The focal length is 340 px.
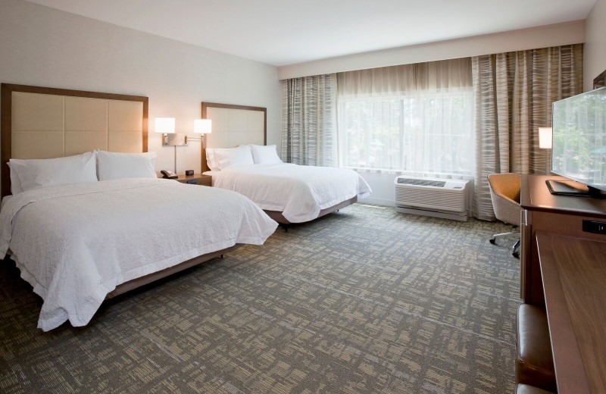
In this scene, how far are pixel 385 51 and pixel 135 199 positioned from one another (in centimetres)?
451

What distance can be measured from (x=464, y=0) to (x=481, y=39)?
1.52 m

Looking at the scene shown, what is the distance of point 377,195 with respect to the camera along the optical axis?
638 centimetres

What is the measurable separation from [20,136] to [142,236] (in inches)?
90.4

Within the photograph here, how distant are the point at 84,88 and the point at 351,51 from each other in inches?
154

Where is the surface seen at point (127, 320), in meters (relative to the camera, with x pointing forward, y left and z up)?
(2.39, 1.23, -0.87)

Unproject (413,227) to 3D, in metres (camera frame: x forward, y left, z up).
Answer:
(4.85, -1.56, -0.43)

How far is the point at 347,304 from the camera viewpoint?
8.64 feet

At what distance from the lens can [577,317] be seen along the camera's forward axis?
3.01 feet

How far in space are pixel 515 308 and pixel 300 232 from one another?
8.71ft

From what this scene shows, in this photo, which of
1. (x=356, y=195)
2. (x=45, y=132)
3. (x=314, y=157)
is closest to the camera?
(x=45, y=132)

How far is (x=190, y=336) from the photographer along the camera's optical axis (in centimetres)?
220

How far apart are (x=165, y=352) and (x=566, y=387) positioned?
199 cm

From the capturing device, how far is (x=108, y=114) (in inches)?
169

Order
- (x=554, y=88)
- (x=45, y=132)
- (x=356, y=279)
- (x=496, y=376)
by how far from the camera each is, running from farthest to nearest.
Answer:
(x=554, y=88), (x=45, y=132), (x=356, y=279), (x=496, y=376)

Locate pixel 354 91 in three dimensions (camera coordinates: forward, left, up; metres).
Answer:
(6.36, -0.95, 1.96)

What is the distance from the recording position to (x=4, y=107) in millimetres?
3486

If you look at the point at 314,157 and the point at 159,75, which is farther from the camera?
the point at 314,157

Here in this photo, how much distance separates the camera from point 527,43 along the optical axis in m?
4.48

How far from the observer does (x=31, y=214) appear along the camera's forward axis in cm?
263

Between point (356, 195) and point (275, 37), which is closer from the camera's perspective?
point (275, 37)

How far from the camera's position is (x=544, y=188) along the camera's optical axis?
2609mm

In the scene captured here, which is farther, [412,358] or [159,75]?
[159,75]
